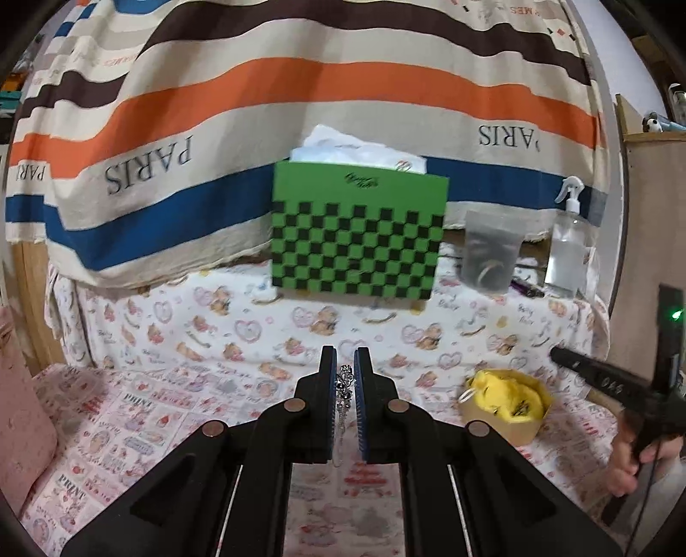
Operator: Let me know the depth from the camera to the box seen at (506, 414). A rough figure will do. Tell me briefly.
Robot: Depth: 222 mm.
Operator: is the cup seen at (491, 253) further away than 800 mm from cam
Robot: No
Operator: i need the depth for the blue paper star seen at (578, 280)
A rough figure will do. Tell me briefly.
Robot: This photo doesn't show any blue paper star.
